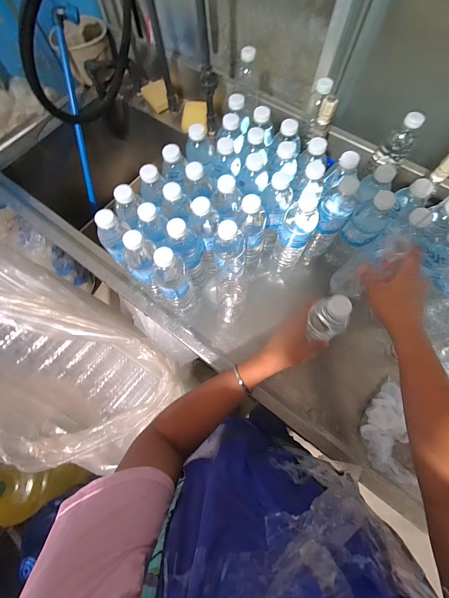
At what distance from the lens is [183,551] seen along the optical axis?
0.192m

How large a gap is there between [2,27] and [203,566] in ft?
4.363

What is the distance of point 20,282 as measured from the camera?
0.501m

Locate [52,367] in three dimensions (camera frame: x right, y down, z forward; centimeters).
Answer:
(-50.3, 20.1, 72.5)

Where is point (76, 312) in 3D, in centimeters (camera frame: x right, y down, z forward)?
(-32.1, 2.8, 53.8)

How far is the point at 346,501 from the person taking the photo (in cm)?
24.9

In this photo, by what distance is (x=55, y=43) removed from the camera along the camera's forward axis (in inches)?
29.00

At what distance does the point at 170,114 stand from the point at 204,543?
987 millimetres

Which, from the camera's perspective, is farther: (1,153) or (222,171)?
(1,153)

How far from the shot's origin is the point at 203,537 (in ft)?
0.670

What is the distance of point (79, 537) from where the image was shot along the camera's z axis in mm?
206

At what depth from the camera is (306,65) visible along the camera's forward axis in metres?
0.637

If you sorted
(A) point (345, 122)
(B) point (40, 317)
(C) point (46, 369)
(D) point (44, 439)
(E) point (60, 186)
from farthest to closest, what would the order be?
(E) point (60, 186), (C) point (46, 369), (A) point (345, 122), (D) point (44, 439), (B) point (40, 317)

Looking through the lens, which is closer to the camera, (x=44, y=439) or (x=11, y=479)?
(x=44, y=439)

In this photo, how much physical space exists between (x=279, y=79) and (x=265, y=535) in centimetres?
97.1

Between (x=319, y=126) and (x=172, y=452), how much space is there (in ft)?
2.184

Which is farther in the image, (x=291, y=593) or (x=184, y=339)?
(x=184, y=339)

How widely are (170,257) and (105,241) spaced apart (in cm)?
14.3

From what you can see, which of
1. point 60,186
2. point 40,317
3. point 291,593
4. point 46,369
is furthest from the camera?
point 60,186

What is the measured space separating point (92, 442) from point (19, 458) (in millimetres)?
127

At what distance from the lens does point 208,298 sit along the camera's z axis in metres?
0.586

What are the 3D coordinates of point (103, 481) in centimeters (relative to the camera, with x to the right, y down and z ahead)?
(-13.3, 20.0, 27.3)

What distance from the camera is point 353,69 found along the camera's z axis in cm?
55.8
